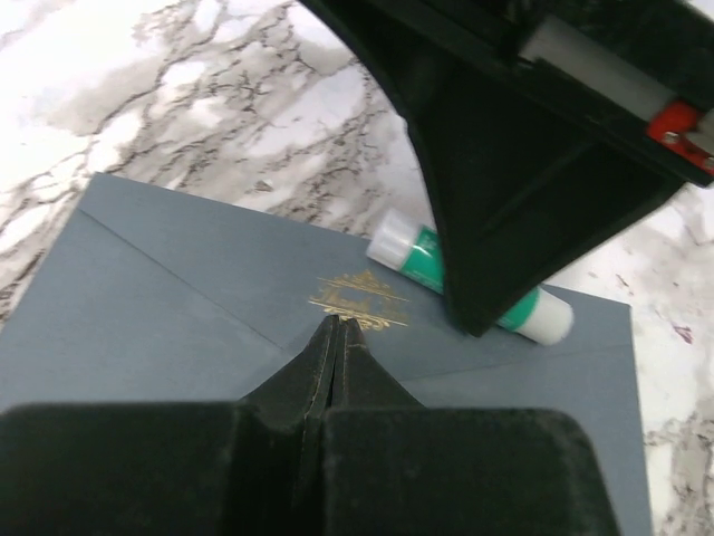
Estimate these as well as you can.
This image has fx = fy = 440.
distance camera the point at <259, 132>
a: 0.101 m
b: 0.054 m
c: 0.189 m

c

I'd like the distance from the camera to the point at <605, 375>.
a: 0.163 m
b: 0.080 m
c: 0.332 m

a

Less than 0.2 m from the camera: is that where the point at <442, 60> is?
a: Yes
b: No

a

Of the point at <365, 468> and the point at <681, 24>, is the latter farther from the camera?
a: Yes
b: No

a

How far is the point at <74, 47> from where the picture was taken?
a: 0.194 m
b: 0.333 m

a

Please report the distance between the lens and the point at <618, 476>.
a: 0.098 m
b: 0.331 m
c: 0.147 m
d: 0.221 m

c

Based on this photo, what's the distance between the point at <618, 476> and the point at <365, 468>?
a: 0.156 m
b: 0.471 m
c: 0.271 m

a

